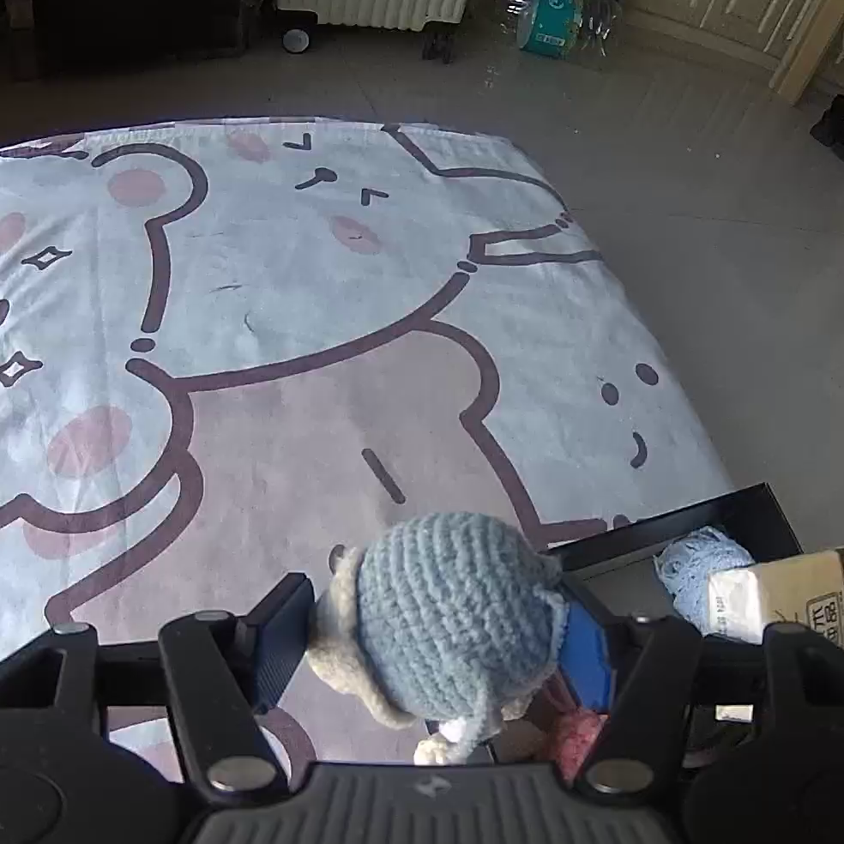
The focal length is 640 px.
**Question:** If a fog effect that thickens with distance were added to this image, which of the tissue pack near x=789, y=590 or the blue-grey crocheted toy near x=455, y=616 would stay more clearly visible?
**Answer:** The blue-grey crocheted toy

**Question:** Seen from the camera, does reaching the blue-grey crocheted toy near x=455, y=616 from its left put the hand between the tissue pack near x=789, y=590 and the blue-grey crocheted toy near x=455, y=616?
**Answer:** No

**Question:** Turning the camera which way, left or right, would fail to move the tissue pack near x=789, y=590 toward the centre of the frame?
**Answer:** Left

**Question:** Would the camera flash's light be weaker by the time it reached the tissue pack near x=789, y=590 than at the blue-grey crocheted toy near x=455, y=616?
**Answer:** Yes

